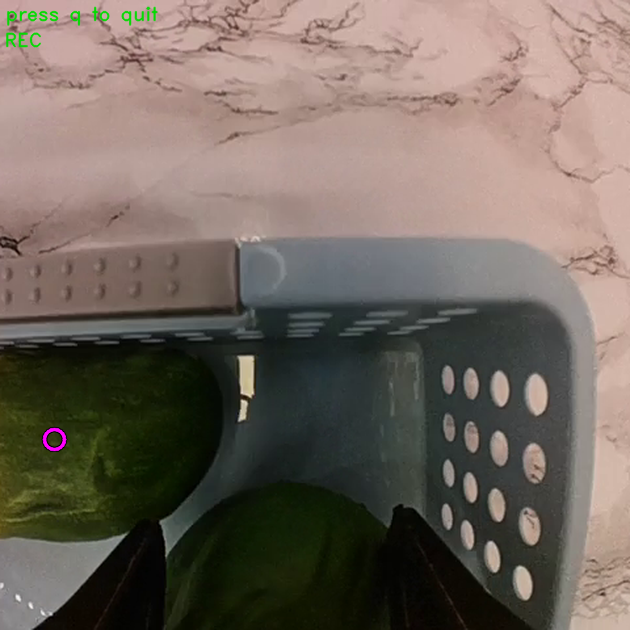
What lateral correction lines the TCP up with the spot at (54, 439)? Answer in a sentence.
Measured left/right from the fingertips, the spot at (54, 439) sits 5.4 centimetres left.
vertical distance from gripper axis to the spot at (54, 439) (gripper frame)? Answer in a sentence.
The up/down move of the end effector in its own frame that lines it up with the spot at (54, 439) is 1.5 centimetres up.
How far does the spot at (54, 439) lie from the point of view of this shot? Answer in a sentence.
From the viewpoint of this photo, the spot at (54, 439) is 10.1 centimetres away.
